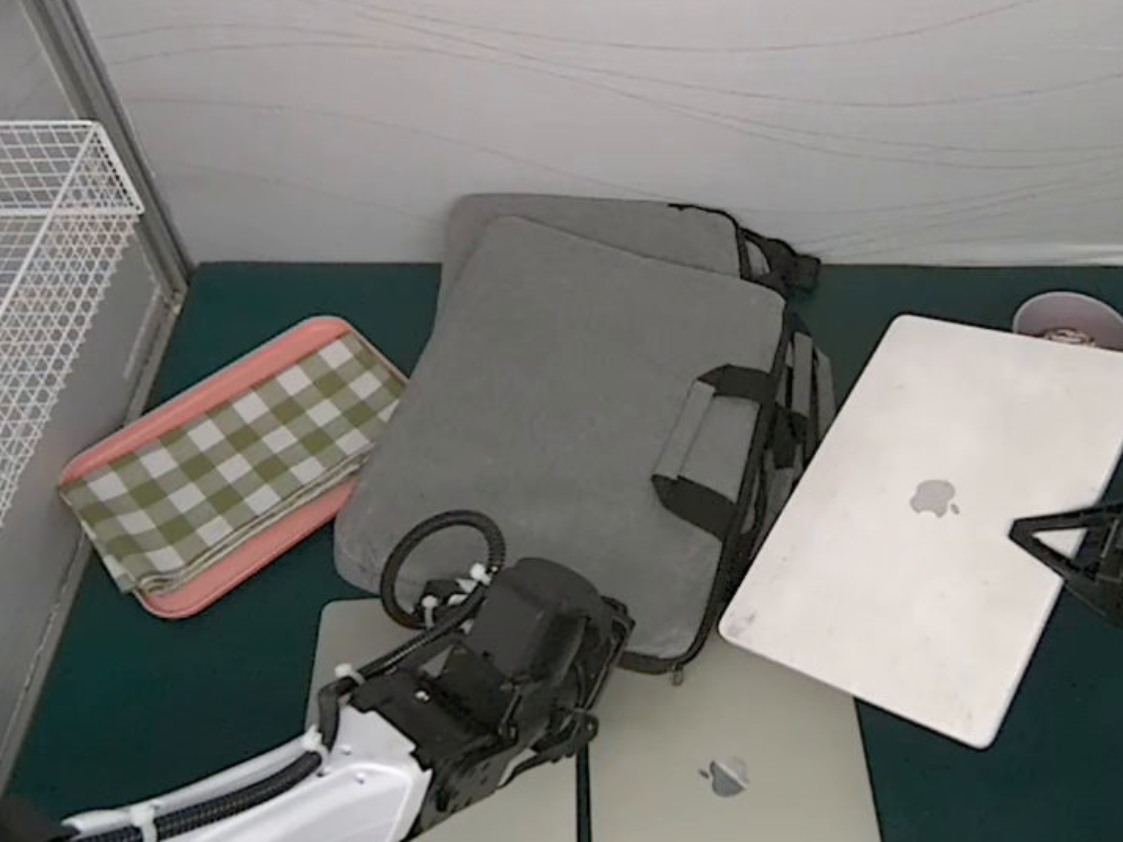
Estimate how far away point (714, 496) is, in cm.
96.0
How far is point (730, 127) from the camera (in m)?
1.146
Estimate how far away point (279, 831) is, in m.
0.522
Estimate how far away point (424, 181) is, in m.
1.163
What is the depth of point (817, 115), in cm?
114.3
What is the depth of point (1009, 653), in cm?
72.9
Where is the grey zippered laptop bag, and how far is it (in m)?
(712, 237), 1.160 m
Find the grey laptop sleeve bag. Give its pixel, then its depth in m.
(645, 422), 0.981 m
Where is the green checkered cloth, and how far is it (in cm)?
(170, 504), 104.2 cm
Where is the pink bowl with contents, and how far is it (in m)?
(1087, 319), 1.143 m
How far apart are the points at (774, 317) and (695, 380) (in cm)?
12.0
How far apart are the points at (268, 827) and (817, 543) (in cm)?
44.6
